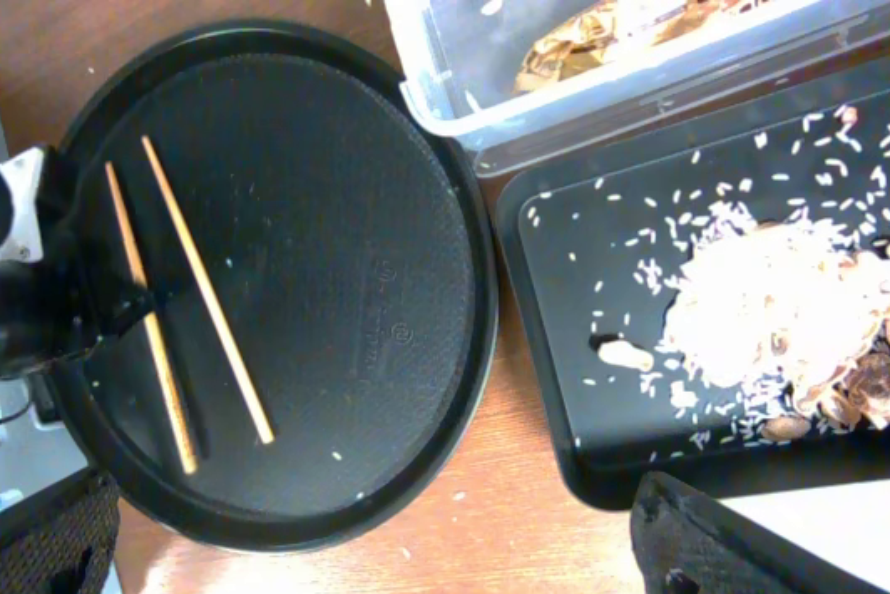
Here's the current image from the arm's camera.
**Question:** Give me the depth of the chopstick at (199, 273).
(a) 0.249 metres (b) 0.396 metres (c) 0.629 metres
**Answer:** b

**Question:** Give me the depth of the black rectangular tray at (616, 427).
(a) 0.317 metres (b) 0.503 metres
**Answer:** a

**Question:** Which way is the chopstick at (199, 273) from the gripper, left or right?
(a) right (b) left
**Answer:** b

**Question:** My fingers vs the black rectangular tray at (616, 427): how far apart, left to right?
(a) right: 0.142 metres (b) left: 0.142 metres
**Answer:** a

